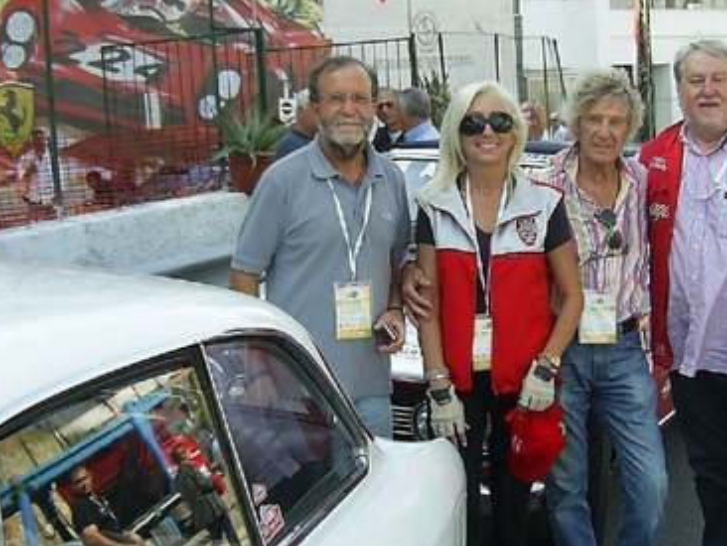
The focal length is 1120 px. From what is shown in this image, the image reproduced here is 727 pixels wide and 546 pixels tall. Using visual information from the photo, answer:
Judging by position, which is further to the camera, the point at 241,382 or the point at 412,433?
the point at 412,433

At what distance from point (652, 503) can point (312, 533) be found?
1.87 metres

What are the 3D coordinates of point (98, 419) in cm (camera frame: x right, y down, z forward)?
(-46, 25, 199)

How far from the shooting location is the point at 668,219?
13.2 feet

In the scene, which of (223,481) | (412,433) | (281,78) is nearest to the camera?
(223,481)

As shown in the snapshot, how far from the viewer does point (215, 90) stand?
1126 cm

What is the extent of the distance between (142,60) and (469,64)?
9.33m

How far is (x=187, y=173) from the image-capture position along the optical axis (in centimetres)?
1085

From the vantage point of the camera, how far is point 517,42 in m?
23.1

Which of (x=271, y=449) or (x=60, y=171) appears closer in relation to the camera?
(x=271, y=449)

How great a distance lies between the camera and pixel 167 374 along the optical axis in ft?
7.25

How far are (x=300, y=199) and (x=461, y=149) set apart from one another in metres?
0.58

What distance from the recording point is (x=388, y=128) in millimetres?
8906

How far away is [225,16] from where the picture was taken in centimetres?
1858

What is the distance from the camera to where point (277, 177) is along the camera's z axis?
391 cm

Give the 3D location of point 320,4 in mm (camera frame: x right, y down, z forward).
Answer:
(-760, -4814, 20066)

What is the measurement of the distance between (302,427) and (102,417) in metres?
0.88

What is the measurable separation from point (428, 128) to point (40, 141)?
362 centimetres

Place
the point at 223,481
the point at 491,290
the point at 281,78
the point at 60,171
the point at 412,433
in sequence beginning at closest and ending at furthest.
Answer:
1. the point at 223,481
2. the point at 491,290
3. the point at 412,433
4. the point at 60,171
5. the point at 281,78

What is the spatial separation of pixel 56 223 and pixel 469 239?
5.81 meters

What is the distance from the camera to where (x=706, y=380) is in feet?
13.3

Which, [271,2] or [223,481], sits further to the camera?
[271,2]

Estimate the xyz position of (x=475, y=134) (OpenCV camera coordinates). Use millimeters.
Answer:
(384, -476, 3792)
